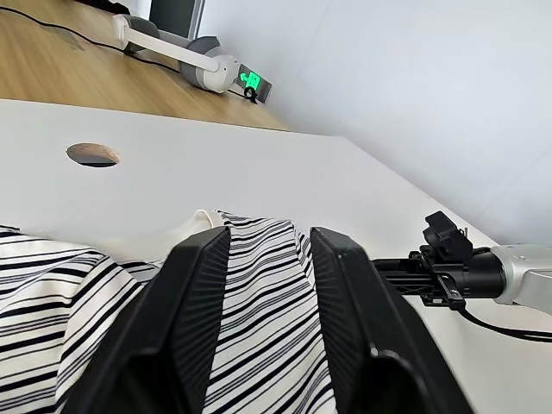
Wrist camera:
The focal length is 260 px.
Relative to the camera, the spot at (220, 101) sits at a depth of 25.5in.
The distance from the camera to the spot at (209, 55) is 25.2in.
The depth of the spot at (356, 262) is 2.7in.
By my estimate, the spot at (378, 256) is 14.7in from the camera.
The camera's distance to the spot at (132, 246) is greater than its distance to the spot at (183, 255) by 5.8in.
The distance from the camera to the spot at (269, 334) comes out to 8.1in.
